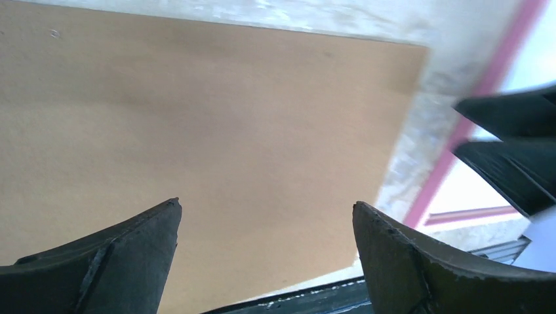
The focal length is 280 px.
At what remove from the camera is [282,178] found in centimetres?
27.7

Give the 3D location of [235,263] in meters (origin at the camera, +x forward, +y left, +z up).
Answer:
(0.306, 0.052, -0.113)

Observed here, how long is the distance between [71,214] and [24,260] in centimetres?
16.3

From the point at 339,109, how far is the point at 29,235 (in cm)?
26.7

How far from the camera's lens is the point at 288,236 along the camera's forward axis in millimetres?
321

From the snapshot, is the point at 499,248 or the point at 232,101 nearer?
the point at 232,101

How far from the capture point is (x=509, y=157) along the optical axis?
0.721ft

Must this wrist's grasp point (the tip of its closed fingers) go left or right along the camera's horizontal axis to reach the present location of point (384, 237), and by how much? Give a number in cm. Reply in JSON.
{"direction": "right", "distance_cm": 4.6}

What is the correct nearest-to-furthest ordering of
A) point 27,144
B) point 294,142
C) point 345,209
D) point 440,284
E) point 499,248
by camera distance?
point 440,284
point 27,144
point 294,142
point 345,209
point 499,248

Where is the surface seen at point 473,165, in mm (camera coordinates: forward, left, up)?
(235, -160, -5)

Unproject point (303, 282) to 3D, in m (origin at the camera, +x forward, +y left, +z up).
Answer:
(0.386, -0.030, -0.170)

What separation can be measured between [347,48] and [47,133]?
0.745 feet

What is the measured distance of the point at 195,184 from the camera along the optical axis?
0.24 m

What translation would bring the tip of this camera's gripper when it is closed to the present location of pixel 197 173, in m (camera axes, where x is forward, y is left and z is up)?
(0.087, 0.063, 0.013)

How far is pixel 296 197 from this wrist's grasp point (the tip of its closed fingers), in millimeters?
152

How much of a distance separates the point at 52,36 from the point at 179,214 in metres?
0.12

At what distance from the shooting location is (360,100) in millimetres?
271

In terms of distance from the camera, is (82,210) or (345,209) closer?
(82,210)

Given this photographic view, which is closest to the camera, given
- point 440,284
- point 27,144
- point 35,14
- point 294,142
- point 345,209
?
point 440,284

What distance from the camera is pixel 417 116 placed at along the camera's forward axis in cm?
32.0

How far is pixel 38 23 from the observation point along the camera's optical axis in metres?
0.15

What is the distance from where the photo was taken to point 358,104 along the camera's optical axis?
0.894ft

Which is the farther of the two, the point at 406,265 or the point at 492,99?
the point at 492,99

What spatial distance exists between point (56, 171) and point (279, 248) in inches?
8.82

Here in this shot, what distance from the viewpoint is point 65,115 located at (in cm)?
17.7

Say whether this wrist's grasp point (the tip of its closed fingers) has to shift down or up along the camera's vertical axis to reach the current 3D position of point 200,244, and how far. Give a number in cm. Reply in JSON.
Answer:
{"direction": "down", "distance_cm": 5.8}

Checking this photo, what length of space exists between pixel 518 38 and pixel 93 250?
44.2 centimetres
